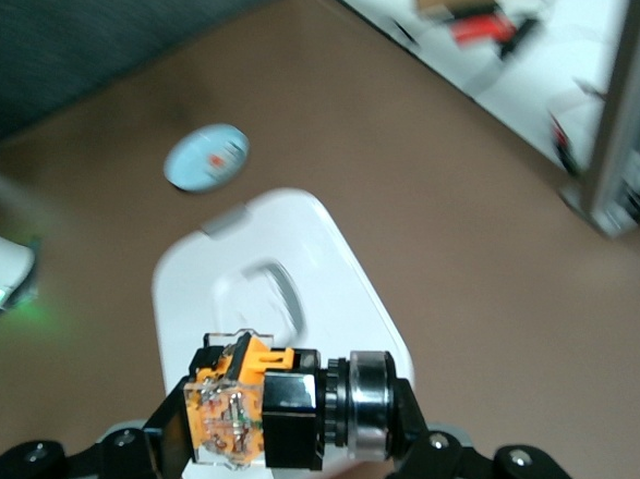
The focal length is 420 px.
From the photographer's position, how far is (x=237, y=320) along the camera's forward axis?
0.458 m

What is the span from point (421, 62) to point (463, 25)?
133 mm

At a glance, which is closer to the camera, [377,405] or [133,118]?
[377,405]

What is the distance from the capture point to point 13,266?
2.834 ft

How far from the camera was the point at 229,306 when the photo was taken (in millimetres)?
473

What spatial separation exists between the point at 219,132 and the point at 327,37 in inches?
15.83

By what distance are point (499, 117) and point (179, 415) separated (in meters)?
0.755

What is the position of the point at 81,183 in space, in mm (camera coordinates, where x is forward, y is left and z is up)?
(1046, 590, 139)

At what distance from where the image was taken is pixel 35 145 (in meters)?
1.262

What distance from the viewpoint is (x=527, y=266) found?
555 mm

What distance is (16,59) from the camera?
4.159ft

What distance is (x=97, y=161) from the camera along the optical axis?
1085 mm

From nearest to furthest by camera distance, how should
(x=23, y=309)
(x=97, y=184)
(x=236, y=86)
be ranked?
(x=23, y=309)
(x=97, y=184)
(x=236, y=86)

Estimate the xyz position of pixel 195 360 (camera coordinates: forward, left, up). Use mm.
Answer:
(136, 40, -39)

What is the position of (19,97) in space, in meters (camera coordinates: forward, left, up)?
(1.335, 0.947, 0.448)

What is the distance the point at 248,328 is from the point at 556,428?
34.5cm

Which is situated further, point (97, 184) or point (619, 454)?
point (97, 184)

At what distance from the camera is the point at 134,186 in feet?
3.152

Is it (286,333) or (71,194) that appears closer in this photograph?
(286,333)

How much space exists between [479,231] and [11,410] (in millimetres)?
791

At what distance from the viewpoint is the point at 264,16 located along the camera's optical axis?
4.260ft

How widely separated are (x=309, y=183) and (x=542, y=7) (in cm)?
63.4

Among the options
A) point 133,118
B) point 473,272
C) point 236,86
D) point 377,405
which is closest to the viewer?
point 377,405
